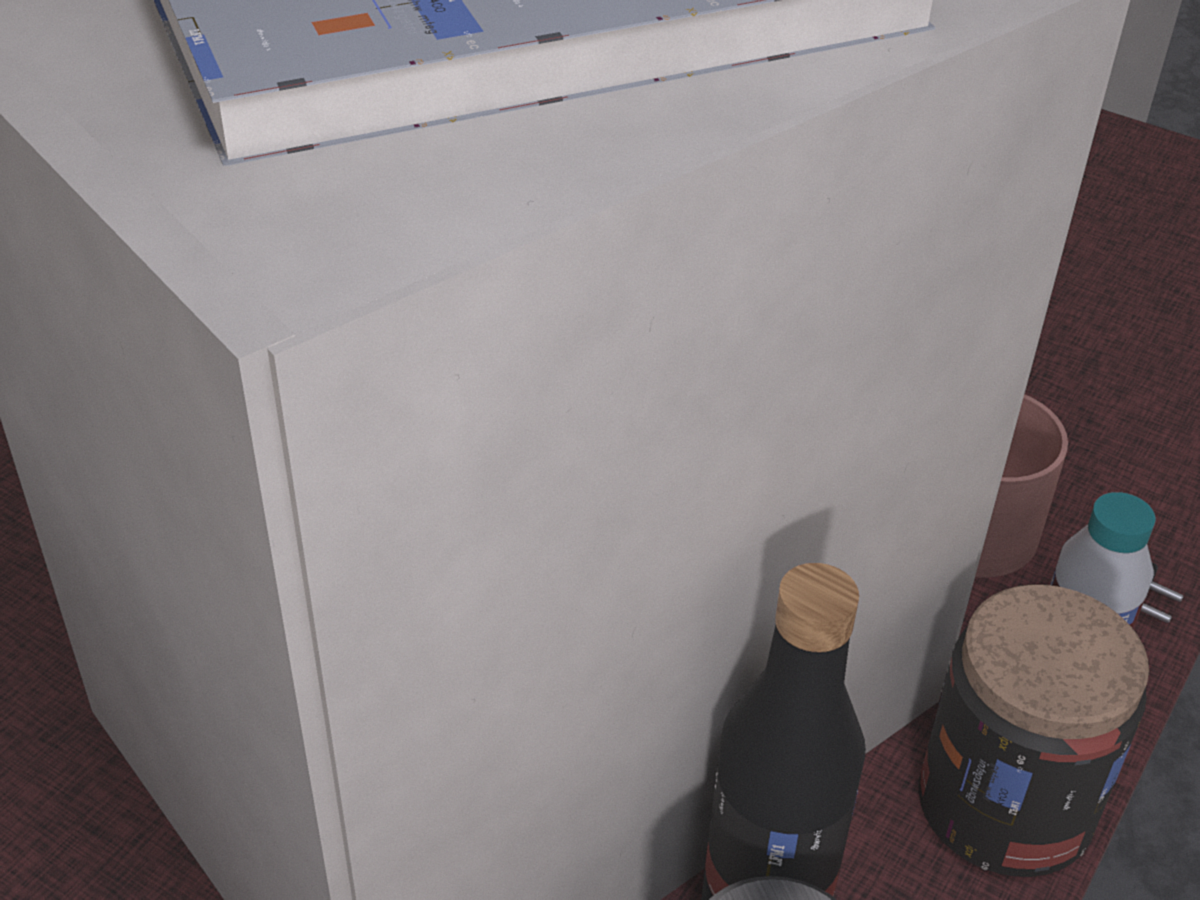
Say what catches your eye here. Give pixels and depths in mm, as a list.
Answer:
- bottle [791, 746]: 636 mm

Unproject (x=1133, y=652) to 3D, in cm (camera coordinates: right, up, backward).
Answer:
(24.1, -9.2, -72.6)

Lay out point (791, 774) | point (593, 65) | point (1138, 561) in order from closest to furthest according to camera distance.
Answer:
point (593, 65), point (791, 774), point (1138, 561)

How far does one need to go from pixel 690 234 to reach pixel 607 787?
10.65 inches

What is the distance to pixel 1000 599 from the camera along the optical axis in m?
0.75

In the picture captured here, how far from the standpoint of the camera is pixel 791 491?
626 mm

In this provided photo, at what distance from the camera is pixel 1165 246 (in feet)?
3.84

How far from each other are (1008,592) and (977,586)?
0.565 feet

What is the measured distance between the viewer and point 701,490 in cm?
58.2

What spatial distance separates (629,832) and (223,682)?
0.21 meters

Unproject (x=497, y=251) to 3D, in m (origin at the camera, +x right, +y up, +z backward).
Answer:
(-0.028, 0.055, -0.446)

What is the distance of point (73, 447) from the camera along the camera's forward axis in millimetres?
608

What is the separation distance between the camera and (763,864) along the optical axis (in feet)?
2.23

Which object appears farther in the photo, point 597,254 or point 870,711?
point 870,711

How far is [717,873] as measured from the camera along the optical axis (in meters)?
0.71

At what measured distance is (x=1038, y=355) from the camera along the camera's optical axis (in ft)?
3.53

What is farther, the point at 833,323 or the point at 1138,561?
the point at 1138,561

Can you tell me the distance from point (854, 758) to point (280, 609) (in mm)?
277
